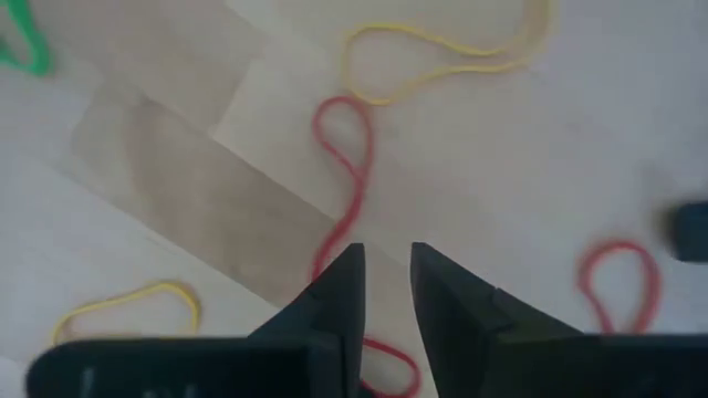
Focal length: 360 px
Checking pixel x=47, y=311 against pixel x=628, y=90, the farther from the camera turns out to be pixel x=47, y=311.
Of pixel x=556, y=31 and pixel x=61, y=381, the one nearer the lens is pixel x=61, y=381.
The photo places pixel x=266, y=258 at a depth of 15.4cm.
In camera coordinates, pixel x=664, y=97 has a depth of 13.7cm.
The depth of pixel x=163, y=22 is 13.6cm.
